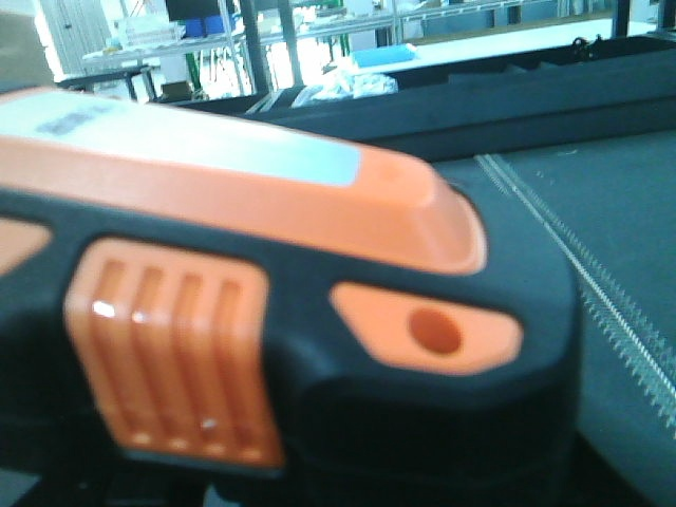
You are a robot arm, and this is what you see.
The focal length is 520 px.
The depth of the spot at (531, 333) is 6 centimetres.
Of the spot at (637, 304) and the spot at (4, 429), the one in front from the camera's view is the spot at (4, 429).
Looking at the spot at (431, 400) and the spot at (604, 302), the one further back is the spot at (604, 302).
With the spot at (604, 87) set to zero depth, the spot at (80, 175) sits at -56 centimetres.
